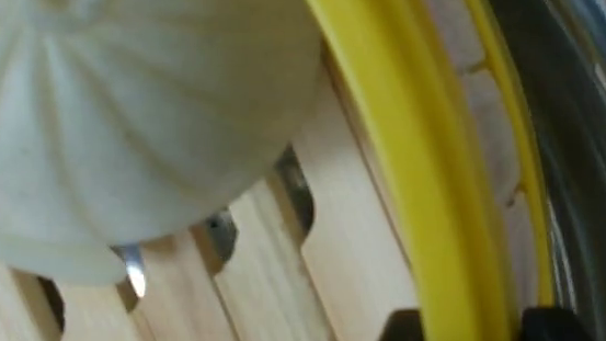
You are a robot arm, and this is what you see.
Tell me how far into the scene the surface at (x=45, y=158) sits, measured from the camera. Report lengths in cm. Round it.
That's 12 centimeters.

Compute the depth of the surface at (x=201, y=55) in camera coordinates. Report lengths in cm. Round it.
The depth is 12 centimeters.

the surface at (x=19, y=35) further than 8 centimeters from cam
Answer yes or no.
Yes.

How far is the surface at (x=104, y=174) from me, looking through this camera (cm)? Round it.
The surface at (x=104, y=174) sits about 12 centimeters away.

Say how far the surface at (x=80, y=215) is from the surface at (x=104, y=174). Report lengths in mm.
Straight line: 7 millimeters.

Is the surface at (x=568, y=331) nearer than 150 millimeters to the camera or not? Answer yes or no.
Yes.

